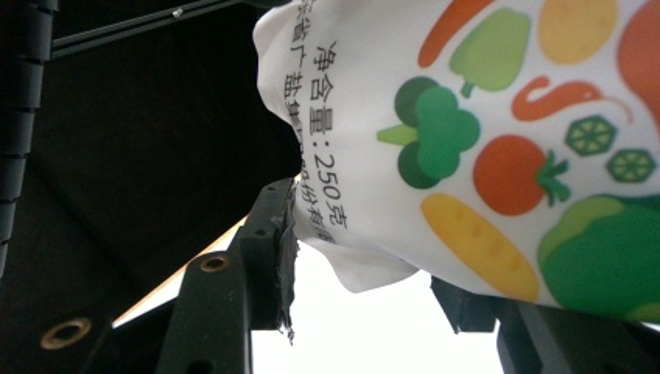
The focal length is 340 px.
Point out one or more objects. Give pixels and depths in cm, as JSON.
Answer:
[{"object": "white pouch", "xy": [497, 156], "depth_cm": 5.2}]

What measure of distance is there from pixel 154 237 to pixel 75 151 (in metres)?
0.32

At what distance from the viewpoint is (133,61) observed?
943 millimetres

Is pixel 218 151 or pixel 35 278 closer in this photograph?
pixel 35 278

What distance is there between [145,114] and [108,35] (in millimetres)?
220

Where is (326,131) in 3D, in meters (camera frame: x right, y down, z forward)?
(-0.001, -0.011, 0.071)

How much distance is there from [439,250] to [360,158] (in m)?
0.02

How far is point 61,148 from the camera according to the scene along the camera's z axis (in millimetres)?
860

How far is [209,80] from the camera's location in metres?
1.11

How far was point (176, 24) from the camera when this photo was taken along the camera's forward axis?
40.07 inches

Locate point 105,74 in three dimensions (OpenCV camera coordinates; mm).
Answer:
(-602, -302, 901)

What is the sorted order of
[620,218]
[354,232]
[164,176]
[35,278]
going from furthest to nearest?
[164,176], [35,278], [354,232], [620,218]

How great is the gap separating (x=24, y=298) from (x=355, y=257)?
109.5cm

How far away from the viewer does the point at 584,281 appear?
52 millimetres

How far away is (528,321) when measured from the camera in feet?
0.19

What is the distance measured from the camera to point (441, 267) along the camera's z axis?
6.5cm

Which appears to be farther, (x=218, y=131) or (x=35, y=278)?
(x=218, y=131)

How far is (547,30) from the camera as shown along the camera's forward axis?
46 mm
